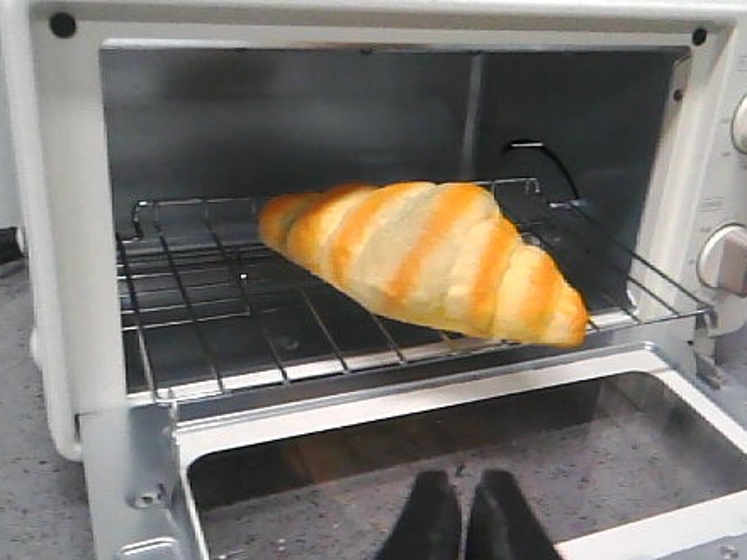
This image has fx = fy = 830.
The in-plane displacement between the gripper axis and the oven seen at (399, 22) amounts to 22 mm left and 57 mm up.
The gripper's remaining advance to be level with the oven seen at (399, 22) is 230 mm.
